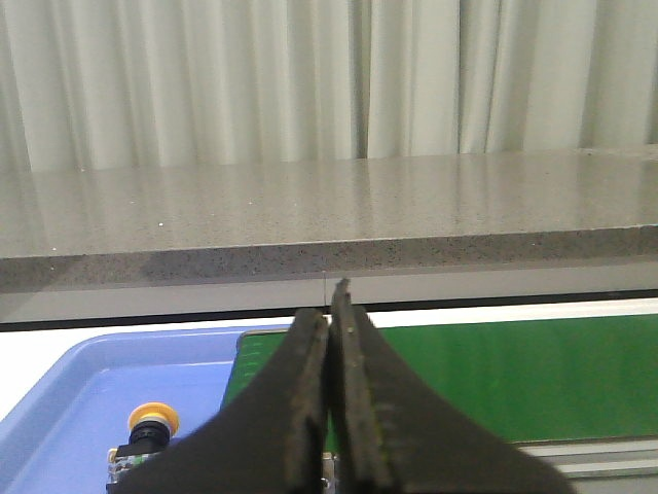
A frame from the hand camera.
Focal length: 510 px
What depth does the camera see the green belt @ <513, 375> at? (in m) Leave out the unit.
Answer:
0.365
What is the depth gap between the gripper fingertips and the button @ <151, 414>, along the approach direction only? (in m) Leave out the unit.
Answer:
0.226
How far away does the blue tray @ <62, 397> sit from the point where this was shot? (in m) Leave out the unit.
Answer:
0.457
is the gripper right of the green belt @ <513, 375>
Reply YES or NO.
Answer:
NO
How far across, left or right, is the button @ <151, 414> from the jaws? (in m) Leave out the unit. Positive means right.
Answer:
-0.135
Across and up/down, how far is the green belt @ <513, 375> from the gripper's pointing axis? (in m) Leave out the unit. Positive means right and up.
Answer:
(0.135, -0.156)
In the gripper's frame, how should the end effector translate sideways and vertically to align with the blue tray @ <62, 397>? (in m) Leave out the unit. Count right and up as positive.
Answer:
(-0.235, -0.232)
